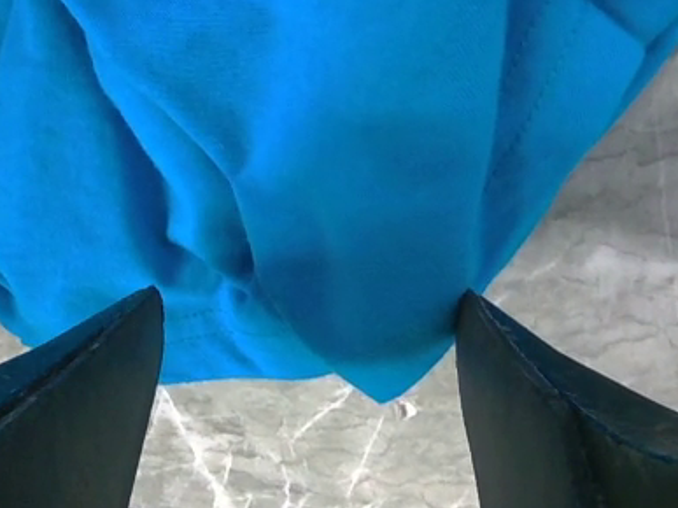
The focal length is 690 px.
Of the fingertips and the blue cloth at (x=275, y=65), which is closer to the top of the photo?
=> the blue cloth at (x=275, y=65)
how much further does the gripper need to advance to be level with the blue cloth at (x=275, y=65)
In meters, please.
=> 0.018
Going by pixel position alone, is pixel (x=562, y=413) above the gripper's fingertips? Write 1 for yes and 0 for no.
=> 0
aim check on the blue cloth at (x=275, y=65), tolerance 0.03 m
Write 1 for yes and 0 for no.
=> 0
